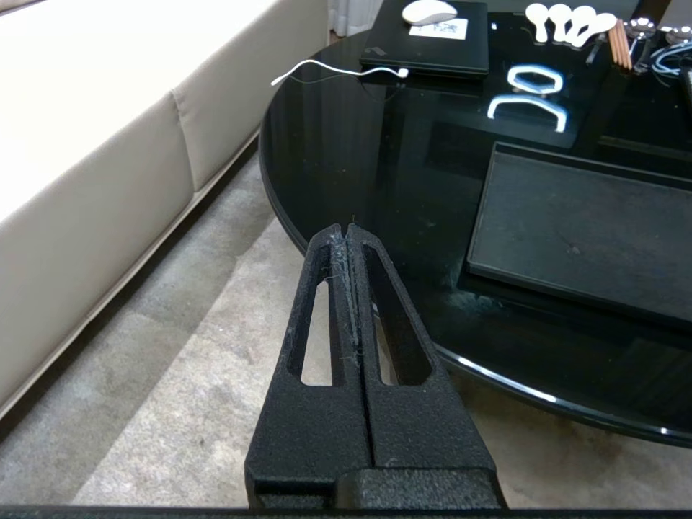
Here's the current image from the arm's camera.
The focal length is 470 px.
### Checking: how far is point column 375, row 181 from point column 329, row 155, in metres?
About 0.085 m, straight-line.

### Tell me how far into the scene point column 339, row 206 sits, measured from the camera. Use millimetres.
About 581 mm from the camera.

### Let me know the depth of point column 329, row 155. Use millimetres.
Roughly 658 mm.

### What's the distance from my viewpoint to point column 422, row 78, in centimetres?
84.0 cm or so.

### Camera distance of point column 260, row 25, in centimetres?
That's 112.0 cm.

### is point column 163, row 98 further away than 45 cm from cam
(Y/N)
Y.

